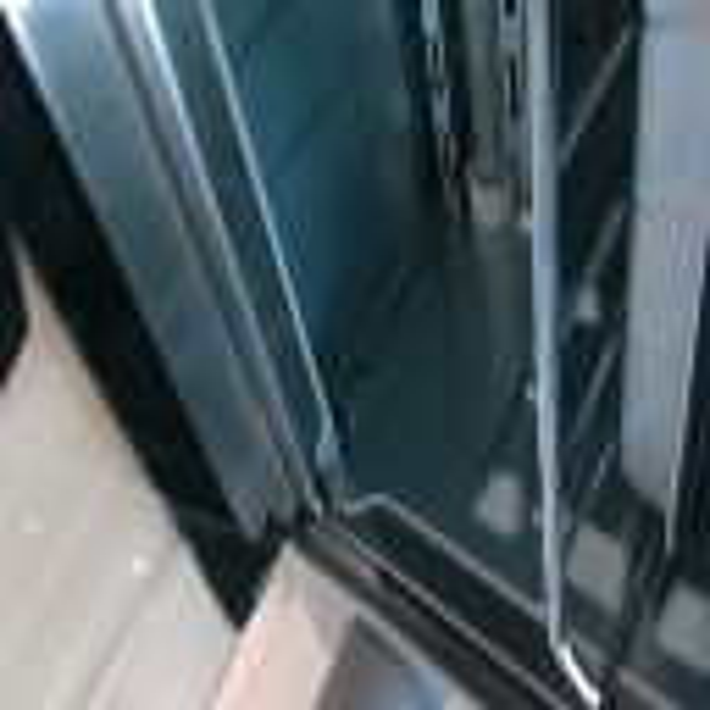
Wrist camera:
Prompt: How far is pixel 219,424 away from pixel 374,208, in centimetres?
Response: 7.4 cm.

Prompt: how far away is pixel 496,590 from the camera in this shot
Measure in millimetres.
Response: 168 mm.

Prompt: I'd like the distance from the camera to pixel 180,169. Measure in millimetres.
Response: 129 mm.

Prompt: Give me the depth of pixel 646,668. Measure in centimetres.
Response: 15.1 cm.

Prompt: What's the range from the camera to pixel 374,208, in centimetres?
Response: 20.4 cm.

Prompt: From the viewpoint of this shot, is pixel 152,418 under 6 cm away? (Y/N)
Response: N.

